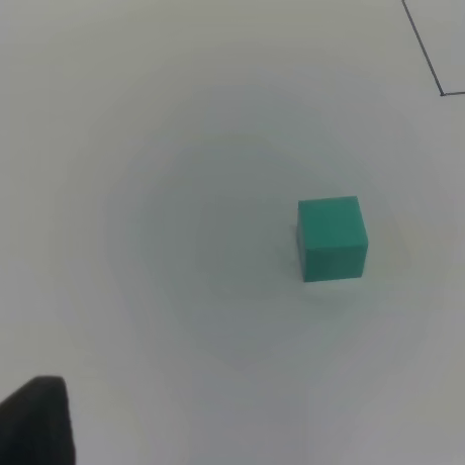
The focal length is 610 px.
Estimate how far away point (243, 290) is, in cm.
42.1
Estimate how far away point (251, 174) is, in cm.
48.2
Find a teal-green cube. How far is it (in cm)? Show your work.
Position in the image: (332, 233)
Opposite edges: (329, 198), (336, 279)
Size in pixels = √((336 - 329)² + (279 - 198)²) = 81 px
Physical size ≈ 5.5 cm
Depth = focal length · physical size / size in pixels = 610 · 5.5 / 81 = 41.4 cm
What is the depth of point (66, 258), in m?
0.440
